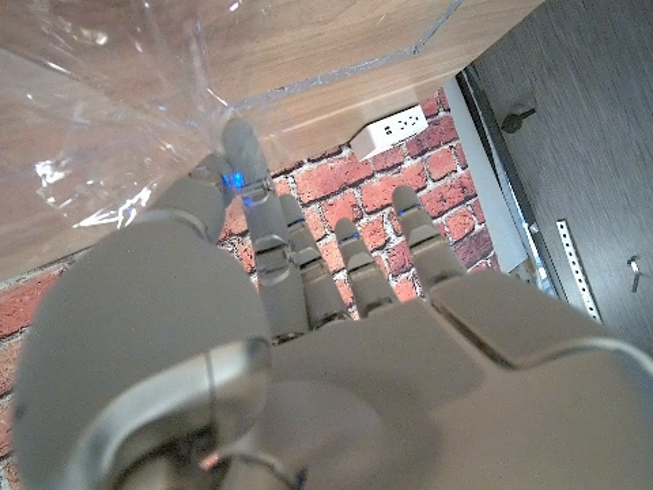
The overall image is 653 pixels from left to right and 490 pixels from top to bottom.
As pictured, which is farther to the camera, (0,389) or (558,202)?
(558,202)

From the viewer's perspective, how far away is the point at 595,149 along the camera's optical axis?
1.410m

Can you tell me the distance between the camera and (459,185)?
76.8 cm

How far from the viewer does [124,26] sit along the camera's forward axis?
0.147m

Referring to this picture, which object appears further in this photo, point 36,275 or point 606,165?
point 606,165

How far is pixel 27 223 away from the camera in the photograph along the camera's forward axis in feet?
0.901

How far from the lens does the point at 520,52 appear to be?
4.869 ft

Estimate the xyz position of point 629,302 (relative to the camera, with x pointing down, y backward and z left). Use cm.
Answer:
(25.1, -154.0, -139.6)

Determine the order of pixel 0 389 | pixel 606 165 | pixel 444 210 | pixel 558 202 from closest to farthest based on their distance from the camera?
pixel 0 389
pixel 444 210
pixel 606 165
pixel 558 202

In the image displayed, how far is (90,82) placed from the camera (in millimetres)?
162

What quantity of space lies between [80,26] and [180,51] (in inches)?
2.14

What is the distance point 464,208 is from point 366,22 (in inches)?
23.47

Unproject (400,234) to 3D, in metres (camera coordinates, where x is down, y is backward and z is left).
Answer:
(-0.019, -0.680, -0.158)

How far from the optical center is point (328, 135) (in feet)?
1.706

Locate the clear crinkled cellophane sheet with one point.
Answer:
[22,124]

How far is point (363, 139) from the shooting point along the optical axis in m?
0.588

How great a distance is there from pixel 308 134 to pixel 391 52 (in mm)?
157

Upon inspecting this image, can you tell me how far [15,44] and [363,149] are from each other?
52.7 cm
